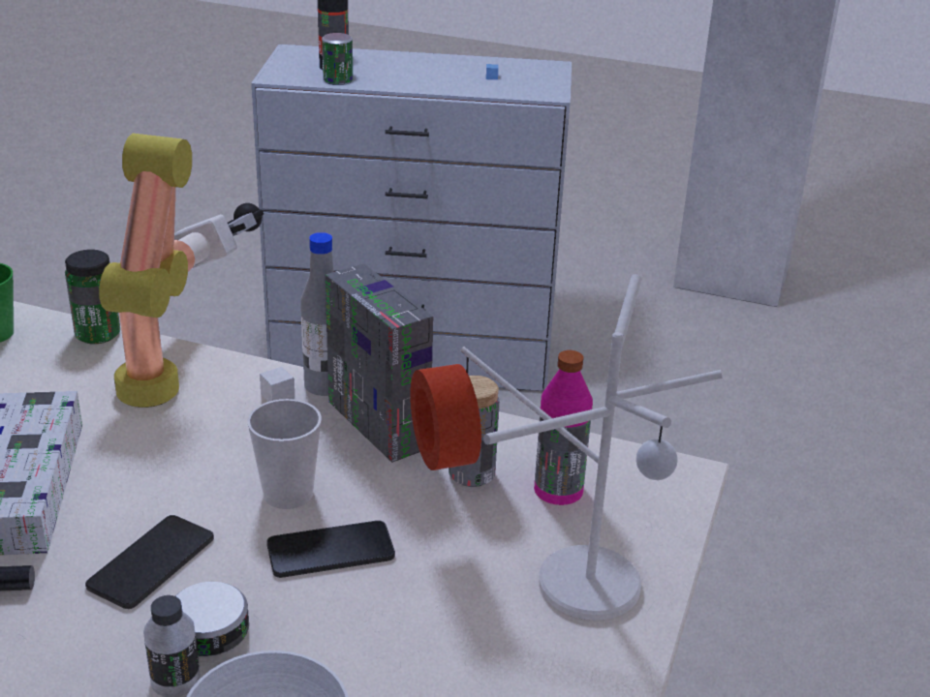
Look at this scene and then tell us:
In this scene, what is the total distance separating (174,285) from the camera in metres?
1.713

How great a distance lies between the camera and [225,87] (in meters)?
5.367

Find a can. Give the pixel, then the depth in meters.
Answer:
(216,616), 1.286 meters

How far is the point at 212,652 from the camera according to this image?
1.277m

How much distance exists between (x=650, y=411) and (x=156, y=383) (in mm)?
768

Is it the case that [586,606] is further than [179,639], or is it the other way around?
[586,606]

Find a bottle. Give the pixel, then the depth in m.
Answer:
(554, 449), 1.478 m

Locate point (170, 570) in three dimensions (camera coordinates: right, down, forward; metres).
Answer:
(-0.332, 0.251, 1.383)

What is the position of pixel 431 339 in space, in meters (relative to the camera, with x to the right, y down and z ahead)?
(-0.042, -0.011, 1.522)

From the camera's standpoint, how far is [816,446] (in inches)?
125.90

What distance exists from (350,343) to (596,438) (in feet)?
1.162

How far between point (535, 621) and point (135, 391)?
0.653 metres

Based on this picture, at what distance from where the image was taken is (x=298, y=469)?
1461 mm

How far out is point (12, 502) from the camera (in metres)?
1.401

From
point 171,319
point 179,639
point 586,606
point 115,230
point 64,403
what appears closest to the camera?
point 179,639

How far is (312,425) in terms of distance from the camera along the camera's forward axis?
4.903 ft

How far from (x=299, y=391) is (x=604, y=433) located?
579 millimetres

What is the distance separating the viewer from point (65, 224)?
13.671ft

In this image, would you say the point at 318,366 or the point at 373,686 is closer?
the point at 373,686
